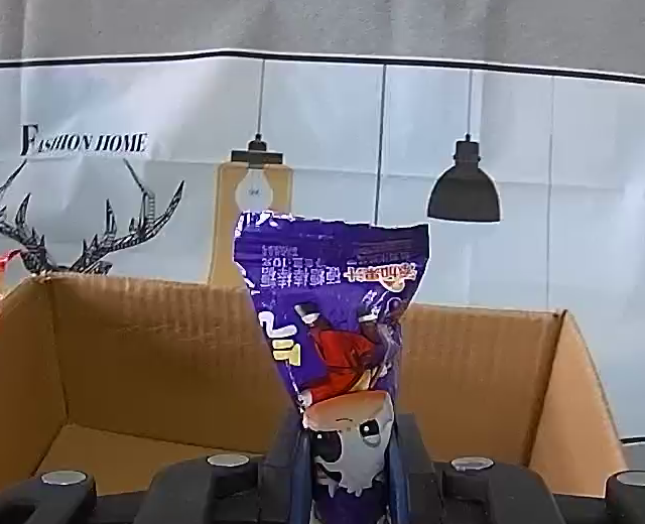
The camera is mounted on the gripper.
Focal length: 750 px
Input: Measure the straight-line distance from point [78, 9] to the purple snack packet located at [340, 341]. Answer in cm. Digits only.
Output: 57.2
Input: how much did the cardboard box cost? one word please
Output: unknown
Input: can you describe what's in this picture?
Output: a dark gripper is holding up a shiny purple wrapper with a cartoon character on it. behind it is an open cardboard box, and the backdrop is printed with hanging lamps, antlers and the words "fashion home".
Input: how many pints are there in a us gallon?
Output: there are 8 pints in a us gallon.
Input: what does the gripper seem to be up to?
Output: picking up or placing a packet
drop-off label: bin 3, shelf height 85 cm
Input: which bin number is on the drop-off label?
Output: bin 3
